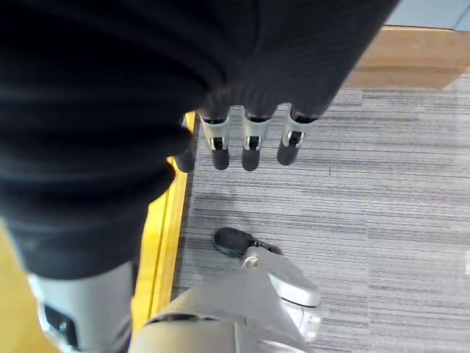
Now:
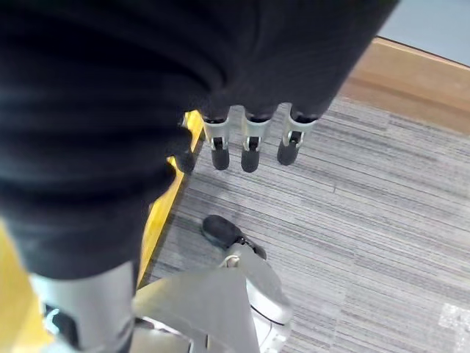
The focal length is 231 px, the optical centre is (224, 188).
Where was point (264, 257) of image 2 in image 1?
[281, 254]
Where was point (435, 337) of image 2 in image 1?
[467, 288]
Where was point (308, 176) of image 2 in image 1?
[300, 167]
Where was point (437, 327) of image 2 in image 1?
[466, 277]
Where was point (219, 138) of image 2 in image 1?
on the gripper
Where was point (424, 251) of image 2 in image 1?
[431, 208]
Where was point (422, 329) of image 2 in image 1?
[452, 283]
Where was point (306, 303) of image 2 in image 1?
[334, 288]
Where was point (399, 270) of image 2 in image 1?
[413, 232]
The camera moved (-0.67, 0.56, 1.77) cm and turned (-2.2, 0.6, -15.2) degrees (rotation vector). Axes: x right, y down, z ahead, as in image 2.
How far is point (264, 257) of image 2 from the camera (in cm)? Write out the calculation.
Same point in image 1: (281, 254)
Lens distortion: small
Corrected for the turn = (281, 254) rotated by (2.2, -0.6, 15.2) degrees = (260, 257)
Shift in x = 260 − 264 = -4 px, too small to triangulate
Estimated depth ≈ 52.4 cm
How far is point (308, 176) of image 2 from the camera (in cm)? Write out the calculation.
Same point in image 1: (300, 167)
Lens distortion: small
Corrected for the turn = (300, 167) rotated by (2.2, -0.6, 15.2) degrees = (302, 179)
Shift in x = 302 − 308 = -6 px, too small to triangulate
Estimated depth ≈ 54.9 cm
